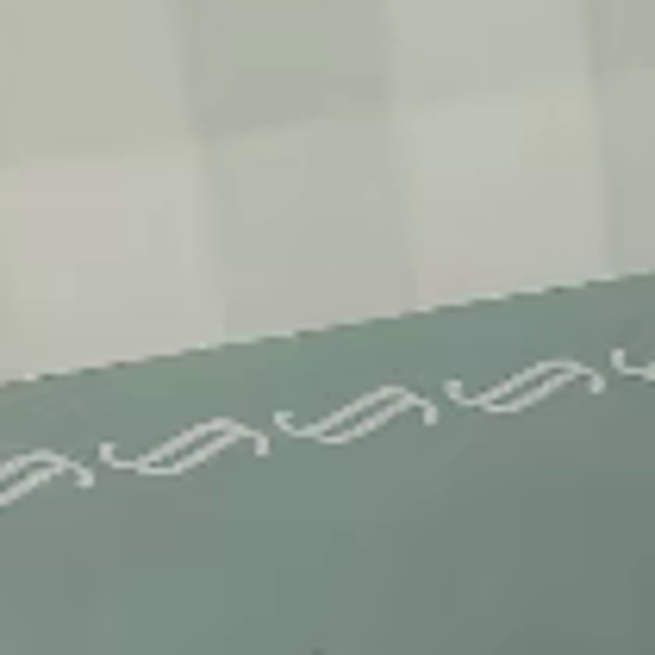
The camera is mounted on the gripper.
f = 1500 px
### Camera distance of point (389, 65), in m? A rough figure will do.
0.29 metres

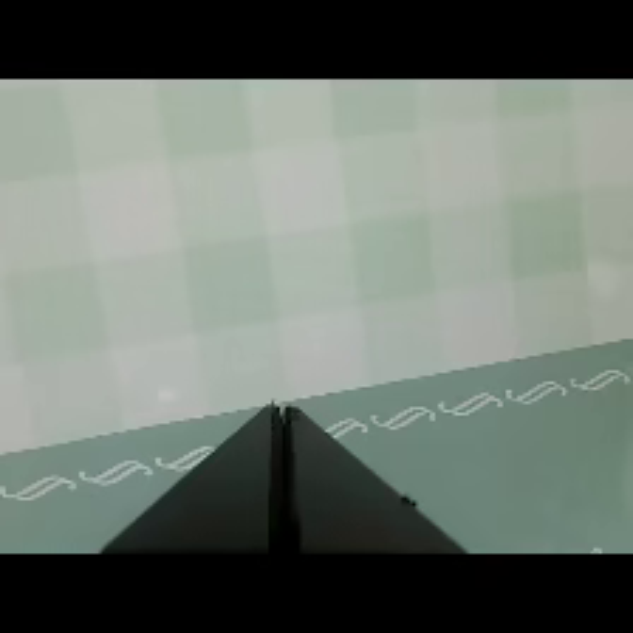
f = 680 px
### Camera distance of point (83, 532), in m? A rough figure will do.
0.32 metres

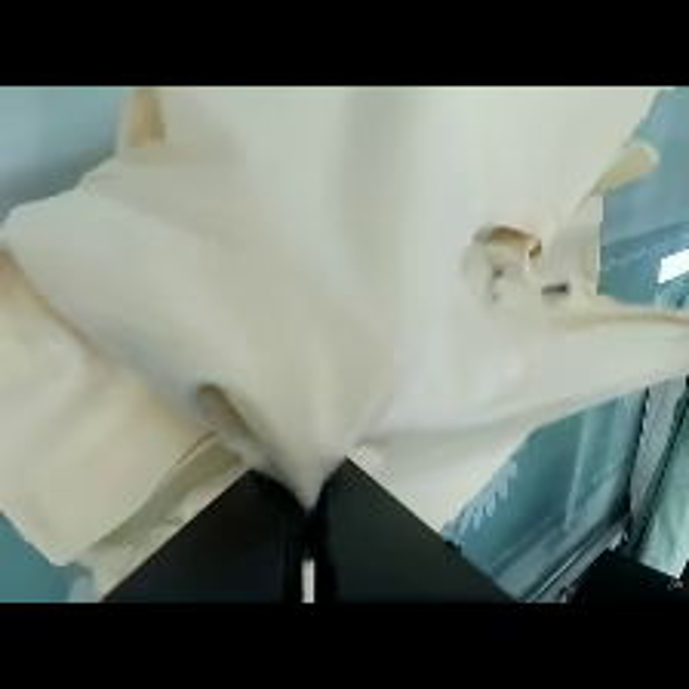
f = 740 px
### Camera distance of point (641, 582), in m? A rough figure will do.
0.72 metres

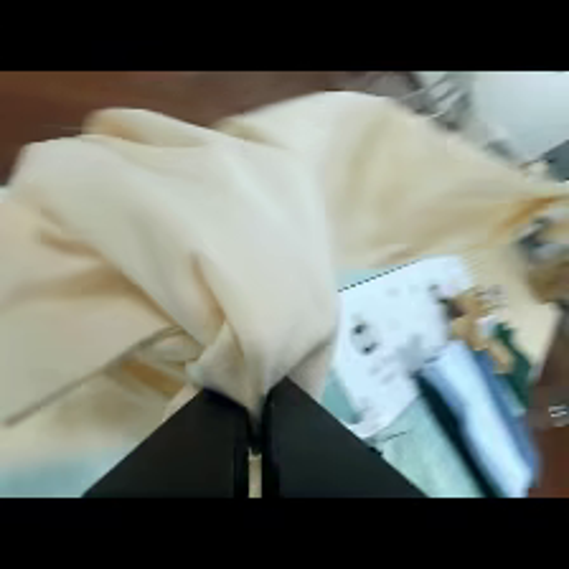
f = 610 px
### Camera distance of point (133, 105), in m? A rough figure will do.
0.91 metres

